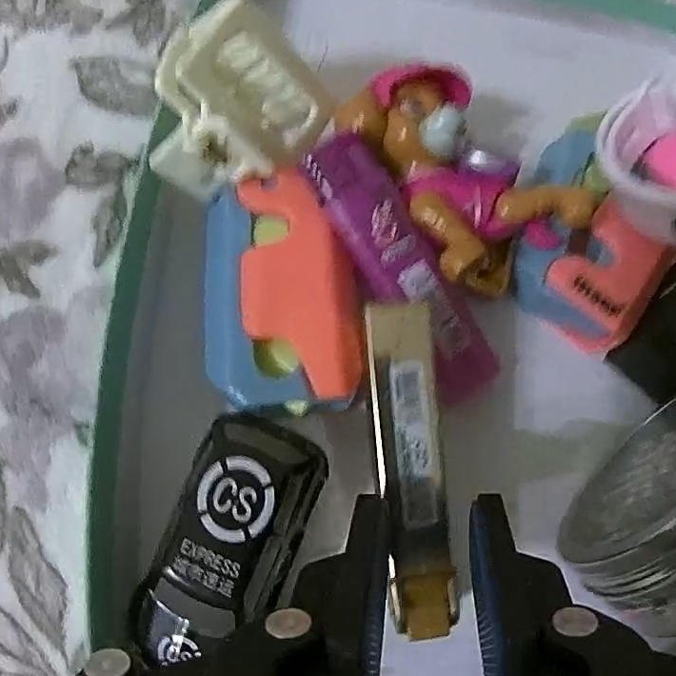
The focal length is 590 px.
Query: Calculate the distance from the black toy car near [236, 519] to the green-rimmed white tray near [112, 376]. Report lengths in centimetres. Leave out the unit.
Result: 4.8
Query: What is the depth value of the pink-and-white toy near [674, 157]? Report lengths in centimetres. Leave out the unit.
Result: 16.9
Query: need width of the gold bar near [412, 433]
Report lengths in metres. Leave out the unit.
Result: 0.014
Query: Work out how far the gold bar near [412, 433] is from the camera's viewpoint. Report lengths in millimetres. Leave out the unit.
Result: 132
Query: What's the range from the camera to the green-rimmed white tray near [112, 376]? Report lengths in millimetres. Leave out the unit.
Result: 130
